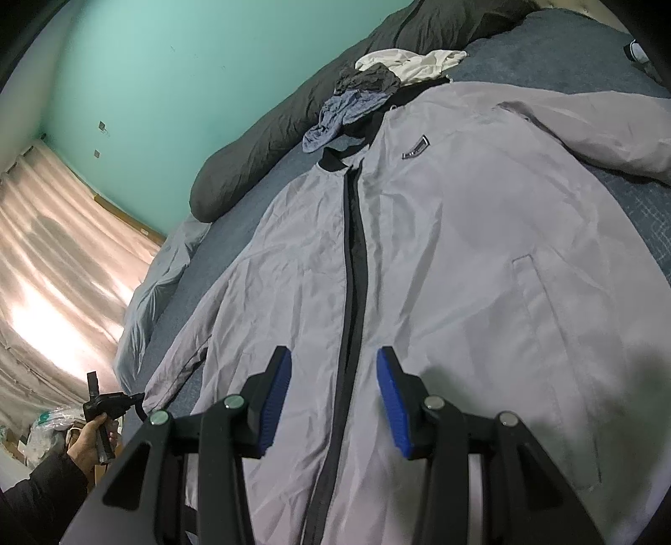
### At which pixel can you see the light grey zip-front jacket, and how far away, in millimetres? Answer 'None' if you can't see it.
(440, 260), 190 millimetres

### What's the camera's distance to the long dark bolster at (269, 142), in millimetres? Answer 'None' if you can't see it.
around 850 millimetres

